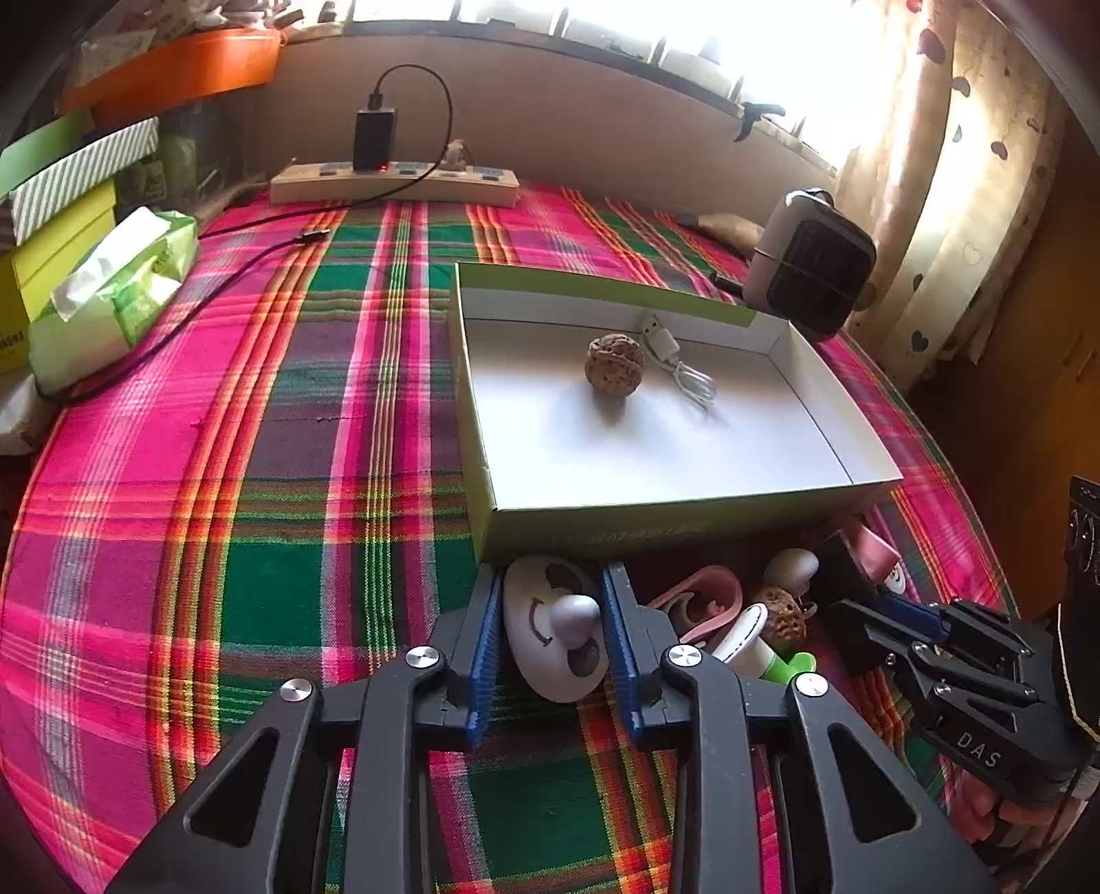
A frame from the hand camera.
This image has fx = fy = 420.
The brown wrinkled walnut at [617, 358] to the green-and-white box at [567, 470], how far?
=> 5.7 cm
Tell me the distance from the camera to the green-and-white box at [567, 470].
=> 16.9 cm
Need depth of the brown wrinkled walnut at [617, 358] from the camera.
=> 18.4 cm
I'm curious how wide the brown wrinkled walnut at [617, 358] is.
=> 2.6 cm
